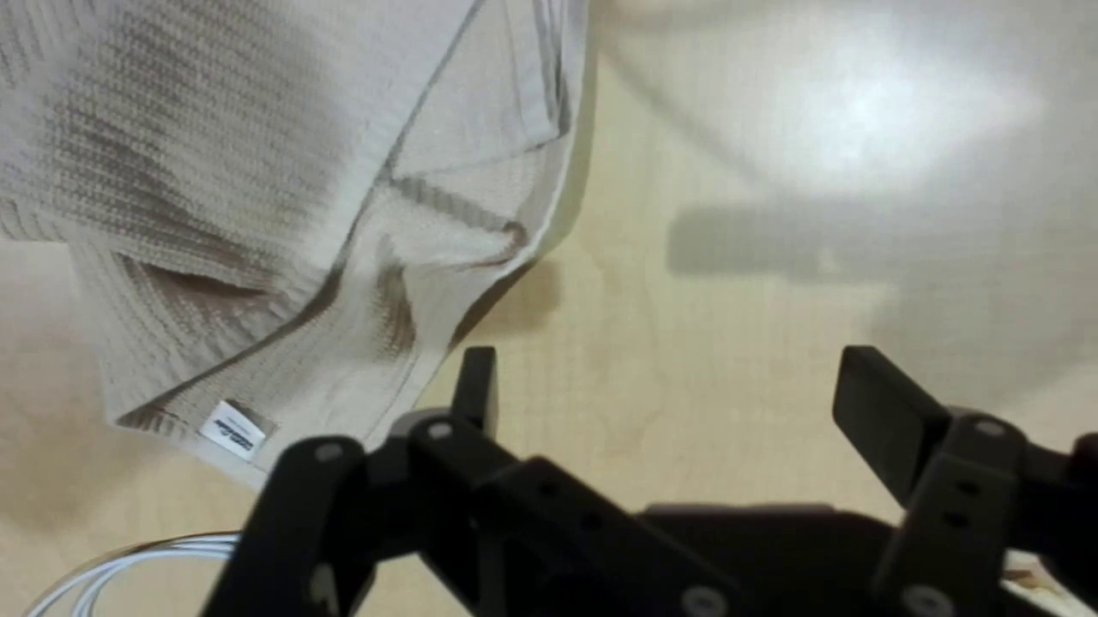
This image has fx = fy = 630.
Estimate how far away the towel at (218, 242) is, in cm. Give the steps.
Physical size ≈ 21.0 cm
Opposite edges: (26, 242), (552, 242)
Apparent size = 552 - 26 = 526 px
Depth = focal length * physical size / apparent size = 630 * 21.0 / 526 = 25.2 cm
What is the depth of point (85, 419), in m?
0.28
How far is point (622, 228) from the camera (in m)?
0.27
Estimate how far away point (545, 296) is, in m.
0.27
